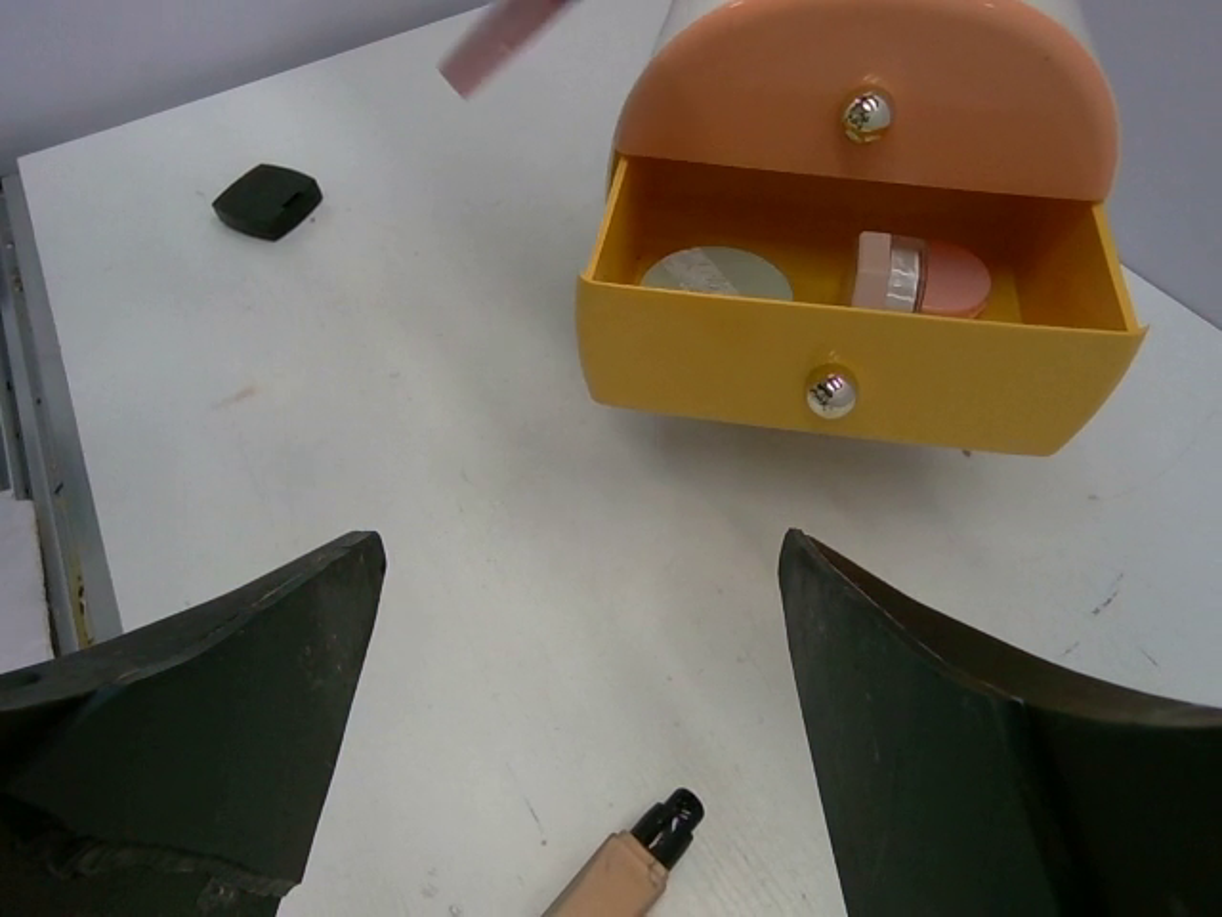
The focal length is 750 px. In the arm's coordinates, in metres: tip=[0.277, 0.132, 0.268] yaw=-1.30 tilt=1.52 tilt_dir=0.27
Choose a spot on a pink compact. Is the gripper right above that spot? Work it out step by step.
Pink compact: at (905, 276)
Going straight down, the gripper lands at: (610, 821)
Offset right in the image ~ 0.129 m
Offset up in the image ~ 0.181 m
Image right, in the arm's axes = (cos(yaw), sin(yaw)) = (cos(-1.30), sin(-1.30)) = (0.267, -0.964)
Image up, in the arm's axes = (-sin(yaw), cos(yaw)) = (0.964, 0.267)
Move = offset right * image right + offset up * image up = 0.129 * (0.267, -0.964) + 0.181 * (0.964, 0.267) = (0.209, -0.076) m
Goal = tip + move = (0.277, 0.132) + (0.209, -0.076) = (0.486, 0.056) m
Distance to move = sqrt(0.209**2 + (-0.076)**2) = 0.222 m
Lined up (within 0.02 m)? 0.222 >= 0.02, so no
